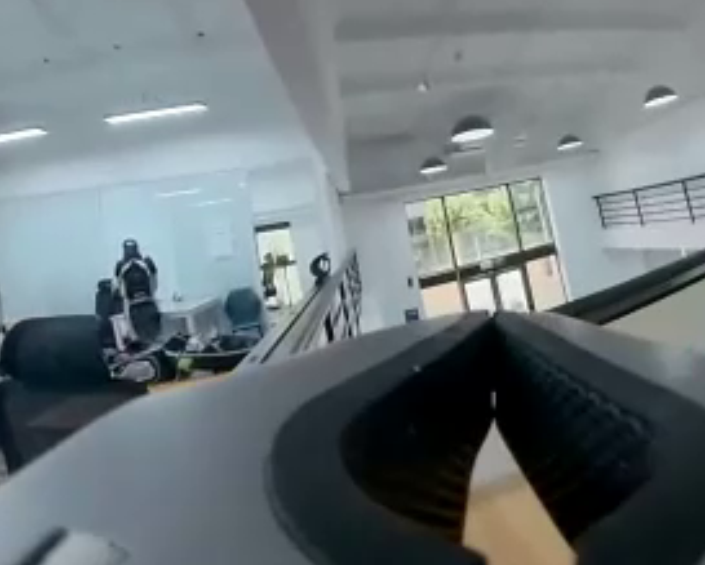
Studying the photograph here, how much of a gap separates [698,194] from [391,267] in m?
6.16

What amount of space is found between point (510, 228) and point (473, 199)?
3.091 feet

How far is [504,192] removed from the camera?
23.766 feet

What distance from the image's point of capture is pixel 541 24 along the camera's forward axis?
391.4 centimetres

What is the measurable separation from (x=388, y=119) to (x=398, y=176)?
1.27 meters

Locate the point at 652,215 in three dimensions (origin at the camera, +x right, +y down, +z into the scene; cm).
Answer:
(537.5, -86.3, 572.9)

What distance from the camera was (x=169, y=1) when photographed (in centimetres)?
334.2

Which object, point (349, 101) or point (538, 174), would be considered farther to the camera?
point (538, 174)

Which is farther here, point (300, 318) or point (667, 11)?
point (667, 11)

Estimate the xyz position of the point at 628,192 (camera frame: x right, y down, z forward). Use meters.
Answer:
(5.116, -1.396, 5.997)

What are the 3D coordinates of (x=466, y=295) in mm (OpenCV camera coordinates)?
(2254, 335, 8013)

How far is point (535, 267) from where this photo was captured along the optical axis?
24.341 feet

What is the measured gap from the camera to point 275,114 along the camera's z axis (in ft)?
17.64

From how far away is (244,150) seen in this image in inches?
215.04

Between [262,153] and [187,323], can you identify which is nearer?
[187,323]

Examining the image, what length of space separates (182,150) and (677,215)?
26.649ft

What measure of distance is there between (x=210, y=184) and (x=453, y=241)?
4.65 m

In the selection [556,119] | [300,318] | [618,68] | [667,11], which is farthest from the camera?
[556,119]

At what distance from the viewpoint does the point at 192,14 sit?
3617 millimetres

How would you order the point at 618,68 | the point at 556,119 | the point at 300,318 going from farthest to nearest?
the point at 556,119, the point at 618,68, the point at 300,318

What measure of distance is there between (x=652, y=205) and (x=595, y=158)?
60.70 inches

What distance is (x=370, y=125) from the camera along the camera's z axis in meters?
6.95

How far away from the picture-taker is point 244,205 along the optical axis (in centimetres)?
550.9
